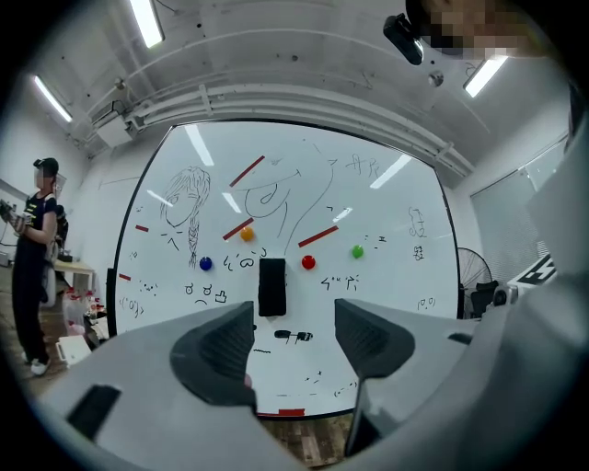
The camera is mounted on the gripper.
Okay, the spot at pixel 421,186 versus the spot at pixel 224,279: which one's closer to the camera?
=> the spot at pixel 224,279
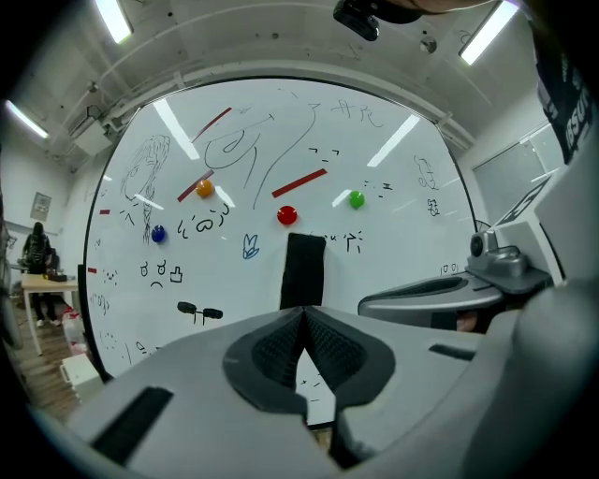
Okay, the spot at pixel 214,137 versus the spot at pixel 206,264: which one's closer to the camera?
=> the spot at pixel 206,264
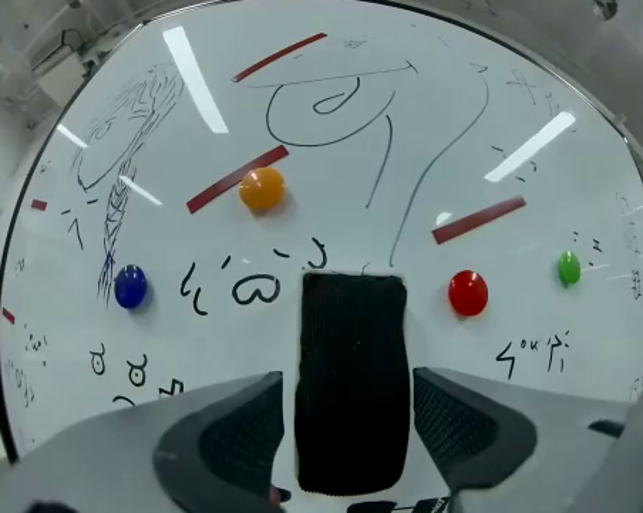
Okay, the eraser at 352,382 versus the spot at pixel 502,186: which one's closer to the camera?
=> the eraser at 352,382
